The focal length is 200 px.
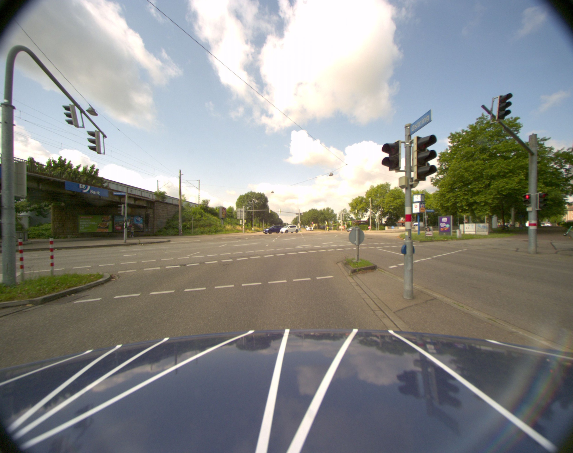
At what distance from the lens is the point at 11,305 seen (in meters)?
4.10

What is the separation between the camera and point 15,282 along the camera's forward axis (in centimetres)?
483

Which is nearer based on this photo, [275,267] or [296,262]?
[275,267]

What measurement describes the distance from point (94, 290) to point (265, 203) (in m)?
64.2

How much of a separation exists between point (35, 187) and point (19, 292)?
23.2 m

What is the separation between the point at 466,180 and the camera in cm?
2832

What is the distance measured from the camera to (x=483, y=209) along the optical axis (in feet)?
103

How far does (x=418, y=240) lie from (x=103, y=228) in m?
42.3

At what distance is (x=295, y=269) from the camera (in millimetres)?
8031

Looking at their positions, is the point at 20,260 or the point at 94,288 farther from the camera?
the point at 20,260

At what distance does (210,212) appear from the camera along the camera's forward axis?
5720 cm

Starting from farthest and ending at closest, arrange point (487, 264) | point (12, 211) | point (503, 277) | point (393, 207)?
1. point (393, 207)
2. point (12, 211)
3. point (487, 264)
4. point (503, 277)

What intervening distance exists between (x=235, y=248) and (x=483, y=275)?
12.9m

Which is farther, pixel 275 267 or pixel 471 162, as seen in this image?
pixel 471 162

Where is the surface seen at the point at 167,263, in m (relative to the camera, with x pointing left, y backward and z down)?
(5.56, -9.29, 1.58)

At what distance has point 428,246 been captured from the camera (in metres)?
16.2

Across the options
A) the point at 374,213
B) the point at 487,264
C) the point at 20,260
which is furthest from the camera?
the point at 374,213

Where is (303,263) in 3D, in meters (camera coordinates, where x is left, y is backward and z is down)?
(-0.73, -9.42, 1.62)

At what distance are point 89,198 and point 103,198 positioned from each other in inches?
110

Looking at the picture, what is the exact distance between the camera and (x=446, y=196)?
1255 inches

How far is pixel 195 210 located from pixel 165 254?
3474 cm

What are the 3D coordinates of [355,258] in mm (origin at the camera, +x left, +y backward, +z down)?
(-3617, -10716, 1589)

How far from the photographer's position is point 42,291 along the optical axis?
486cm
